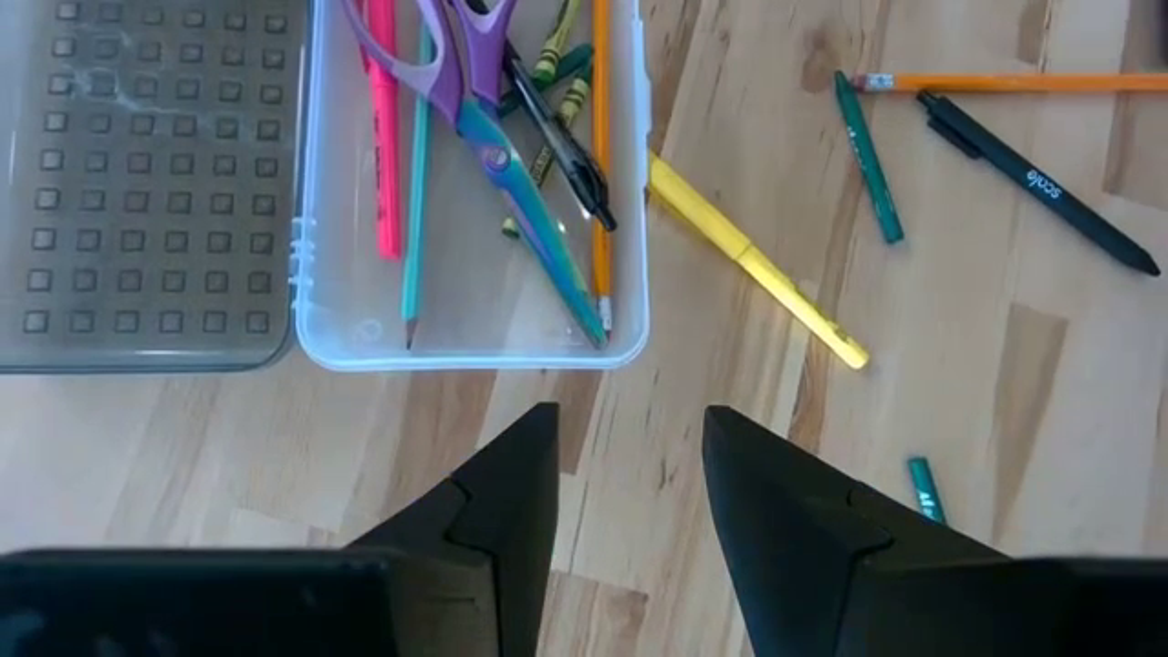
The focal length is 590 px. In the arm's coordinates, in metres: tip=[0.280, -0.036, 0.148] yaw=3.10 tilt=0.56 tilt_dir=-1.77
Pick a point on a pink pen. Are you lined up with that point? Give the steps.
Pink pen: at (391, 210)
Spot straight below the gripper: (579, 449)
Gap right in the picture ~ -0.082 m
Gap up in the picture ~ 0.100 m
Picture right, in the arm's axes = (cos(yaw), sin(yaw)) = (cos(3.10), sin(3.10)) = (-0.999, 0.042)
Picture up, in the arm's axes = (-sin(yaw), cos(yaw)) = (-0.042, -0.999)
Move = gap right * picture right + gap up * picture up = -0.082 * (-0.999, 0.042) + 0.100 * (-0.042, -0.999) = (0.078, -0.103) m
Goal = tip + move = (0.280, -0.036) + (0.078, -0.103) = (0.358, -0.139) m
Length of the move = sqrt(0.078**2 + (-0.103)**2) = 0.129 m
Lined up (within 0.02 m)? 0.129 >= 0.02, so no
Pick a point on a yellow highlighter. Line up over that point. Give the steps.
Yellow highlighter: at (670, 188)
Spot straight below the gripper: (579, 449)
Gap right in the picture ~ 0.038 m
Gap up in the picture ~ 0.113 m
Picture right, in the arm's axes = (cos(yaw), sin(yaw)) = (cos(3.10), sin(3.10)) = (-0.999, 0.042)
Picture up, in the arm's axes = (-sin(yaw), cos(yaw)) = (-0.042, -0.999)
Move = gap right * picture right + gap up * picture up = 0.038 * (-0.999, 0.042) + 0.113 * (-0.042, -0.999) = (-0.043, -0.111) m
Goal = tip + move = (0.280, -0.036) + (-0.043, -0.111) = (0.237, -0.147) m
Length of the move = sqrt((-0.043)**2 + (-0.111)**2) = 0.119 m
Lined up already (within 0.02 m)? 0.119 >= 0.02, so no
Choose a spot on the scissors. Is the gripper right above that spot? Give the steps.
Scissors: at (431, 79)
Spot straight below the gripper: (579, 449)
Gap right in the picture ~ -0.064 m
Gap up in the picture ~ 0.149 m
Picture right, in the arm's axes = (cos(yaw), sin(yaw)) = (cos(3.10), sin(3.10)) = (-0.999, 0.042)
Picture up, in the arm's axes = (-sin(yaw), cos(yaw)) = (-0.042, -0.999)
Move = gap right * picture right + gap up * picture up = -0.064 * (-0.999, 0.042) + 0.149 * (-0.042, -0.999) = (0.058, -0.152) m
Goal = tip + move = (0.280, -0.036) + (0.058, -0.152) = (0.338, -0.188) m
Length of the move = sqrt(0.058**2 + (-0.152)**2) = 0.163 m
Lined up (within 0.02 m)? 0.163 >= 0.02, so no
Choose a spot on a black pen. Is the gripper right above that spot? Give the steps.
Black pen: at (951, 121)
Spot straight below the gripper: (579, 449)
Gap right in the picture ~ 0.179 m
Gap up in the picture ~ 0.156 m
Picture right, in the arm's axes = (cos(yaw), sin(yaw)) = (cos(3.10), sin(3.10)) = (-0.999, 0.042)
Picture up, in the arm's axes = (-sin(yaw), cos(yaw)) = (-0.042, -0.999)
Move = gap right * picture right + gap up * picture up = 0.179 * (-0.999, 0.042) + 0.156 * (-0.042, -0.999) = (-0.185, -0.148) m
Goal = tip + move = (0.280, -0.036) + (-0.185, -0.148) = (0.095, -0.184) m
Length of the move = sqrt((-0.185)**2 + (-0.148)**2) = 0.237 m
Lined up (within 0.02 m)? 0.237 >= 0.02, so no
